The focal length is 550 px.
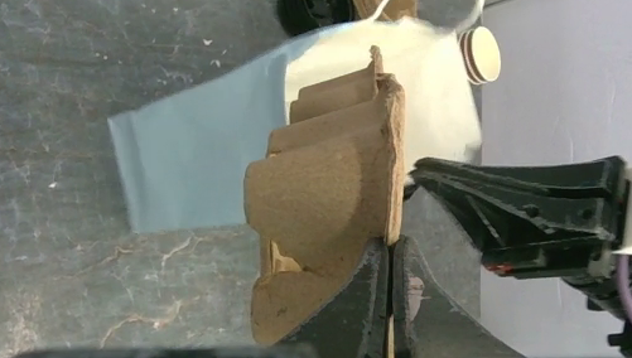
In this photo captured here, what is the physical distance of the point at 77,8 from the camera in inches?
21.37

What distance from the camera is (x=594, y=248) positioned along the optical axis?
308mm

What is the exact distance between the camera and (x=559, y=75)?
0.982 m

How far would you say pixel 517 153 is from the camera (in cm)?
101.8

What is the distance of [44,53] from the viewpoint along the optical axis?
1.704 feet

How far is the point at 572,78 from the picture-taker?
963 millimetres

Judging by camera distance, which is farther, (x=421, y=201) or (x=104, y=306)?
(x=421, y=201)

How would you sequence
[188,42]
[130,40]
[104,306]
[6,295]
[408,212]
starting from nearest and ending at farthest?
1. [6,295]
2. [104,306]
3. [130,40]
4. [188,42]
5. [408,212]

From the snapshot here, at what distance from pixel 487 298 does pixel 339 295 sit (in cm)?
97.4

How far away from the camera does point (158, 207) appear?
52.4 centimetres

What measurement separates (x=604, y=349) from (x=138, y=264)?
725 millimetres

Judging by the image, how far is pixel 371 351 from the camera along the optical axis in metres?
0.078

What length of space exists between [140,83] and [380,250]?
49.4cm

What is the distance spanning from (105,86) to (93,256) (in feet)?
0.526

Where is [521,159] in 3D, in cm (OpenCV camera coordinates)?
(39.8, -3.8, 101.0)

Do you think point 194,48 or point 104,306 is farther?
point 194,48

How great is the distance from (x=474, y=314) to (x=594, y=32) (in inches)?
22.28

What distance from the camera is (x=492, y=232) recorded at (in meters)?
0.354

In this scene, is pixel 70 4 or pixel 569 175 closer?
pixel 569 175

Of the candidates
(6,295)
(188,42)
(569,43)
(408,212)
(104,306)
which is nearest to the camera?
(6,295)

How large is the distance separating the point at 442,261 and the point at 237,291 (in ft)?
1.323

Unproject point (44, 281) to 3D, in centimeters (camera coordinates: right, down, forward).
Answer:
(-22.6, 8.7, 49.8)

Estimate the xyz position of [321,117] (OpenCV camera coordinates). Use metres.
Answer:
(0.002, -0.020, 0.179)
